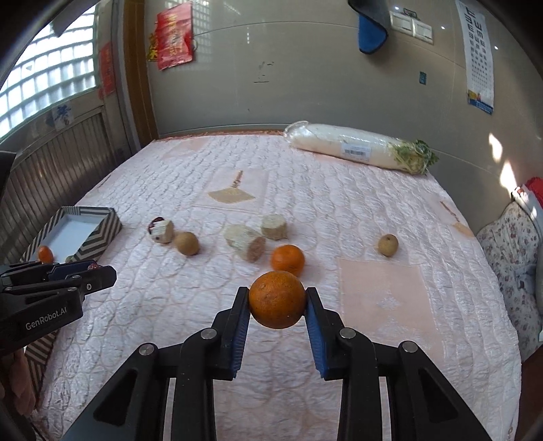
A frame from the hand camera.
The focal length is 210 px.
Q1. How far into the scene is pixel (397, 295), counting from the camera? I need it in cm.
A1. 17.6 cm

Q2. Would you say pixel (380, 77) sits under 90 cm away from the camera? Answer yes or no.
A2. yes

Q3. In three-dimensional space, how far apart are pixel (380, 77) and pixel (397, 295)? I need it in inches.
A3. 27.2 in

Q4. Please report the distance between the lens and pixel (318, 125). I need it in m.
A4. 0.381 m

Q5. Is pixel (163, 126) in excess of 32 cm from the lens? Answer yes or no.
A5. yes

